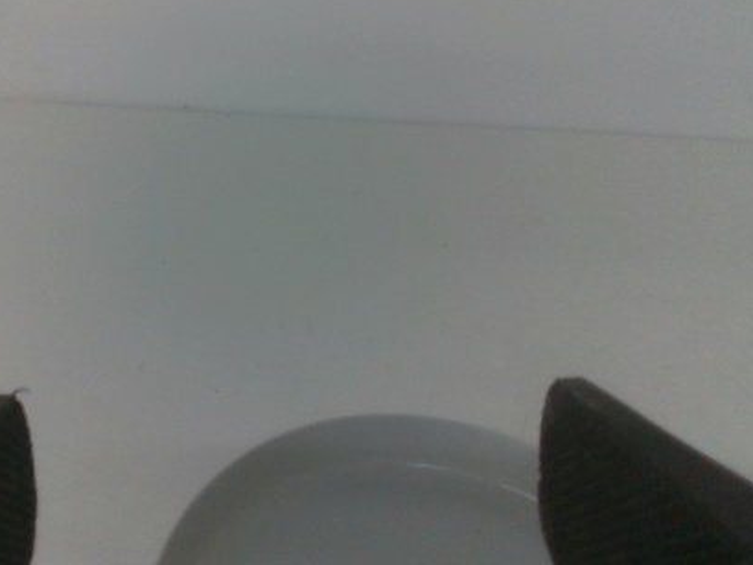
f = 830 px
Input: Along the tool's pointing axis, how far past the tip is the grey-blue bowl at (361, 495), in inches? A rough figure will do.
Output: approx. 7 in
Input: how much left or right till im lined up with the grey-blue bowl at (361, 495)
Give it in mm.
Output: 36 mm right
